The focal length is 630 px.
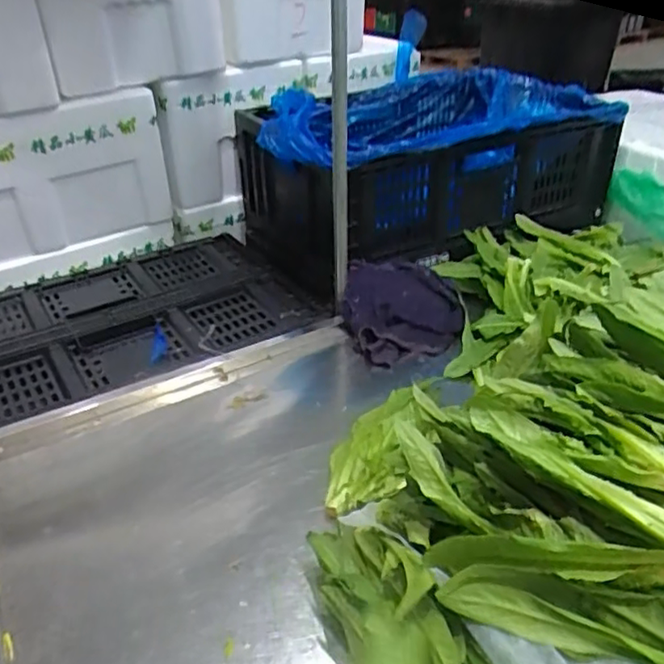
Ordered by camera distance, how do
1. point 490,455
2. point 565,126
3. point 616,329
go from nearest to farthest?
point 490,455 < point 616,329 < point 565,126

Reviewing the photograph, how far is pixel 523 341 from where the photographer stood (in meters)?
0.617

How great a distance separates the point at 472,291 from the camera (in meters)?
1.027

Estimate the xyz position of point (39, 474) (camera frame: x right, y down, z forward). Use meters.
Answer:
(-0.356, 0.173, 0.757)

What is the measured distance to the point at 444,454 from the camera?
1.666 ft

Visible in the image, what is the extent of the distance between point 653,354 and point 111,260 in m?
0.967

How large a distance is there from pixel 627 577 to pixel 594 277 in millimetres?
643

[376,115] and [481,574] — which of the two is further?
[376,115]

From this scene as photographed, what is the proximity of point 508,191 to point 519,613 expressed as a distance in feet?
2.728

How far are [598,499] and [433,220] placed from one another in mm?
712

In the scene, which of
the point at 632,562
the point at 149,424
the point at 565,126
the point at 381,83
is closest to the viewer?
the point at 632,562

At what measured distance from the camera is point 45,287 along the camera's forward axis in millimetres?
1110

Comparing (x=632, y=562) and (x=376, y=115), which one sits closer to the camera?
(x=632, y=562)

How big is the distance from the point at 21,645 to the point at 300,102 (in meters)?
0.832

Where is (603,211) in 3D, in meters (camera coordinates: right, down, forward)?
(0.497, -0.221, 1.180)

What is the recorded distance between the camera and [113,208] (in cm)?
115.1

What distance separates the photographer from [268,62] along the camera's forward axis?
1.169 meters

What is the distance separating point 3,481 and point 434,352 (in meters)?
0.579

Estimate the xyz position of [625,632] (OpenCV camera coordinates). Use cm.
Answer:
(17.7, 18.1, 38.3)

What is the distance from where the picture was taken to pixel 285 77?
124.3cm

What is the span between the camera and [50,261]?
1120 millimetres

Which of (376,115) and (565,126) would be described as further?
(376,115)

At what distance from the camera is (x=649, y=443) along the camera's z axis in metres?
0.428
